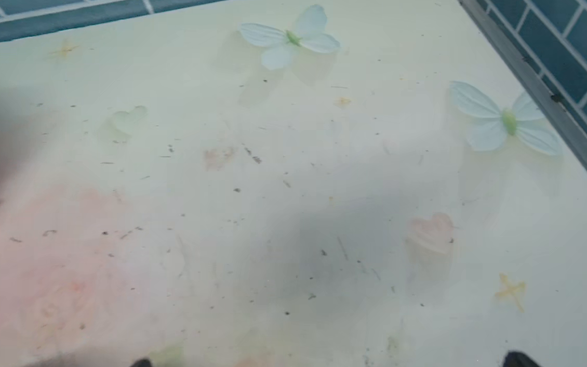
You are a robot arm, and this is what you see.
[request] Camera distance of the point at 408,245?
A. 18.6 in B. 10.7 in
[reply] B
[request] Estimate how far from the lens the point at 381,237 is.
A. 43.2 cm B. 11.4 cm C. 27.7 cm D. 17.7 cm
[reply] C
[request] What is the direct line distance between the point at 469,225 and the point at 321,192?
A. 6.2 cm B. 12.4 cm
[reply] B
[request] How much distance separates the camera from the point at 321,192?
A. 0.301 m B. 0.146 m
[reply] A
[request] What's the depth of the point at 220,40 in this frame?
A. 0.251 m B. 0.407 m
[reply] B
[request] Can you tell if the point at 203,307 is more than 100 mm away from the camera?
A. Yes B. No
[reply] A
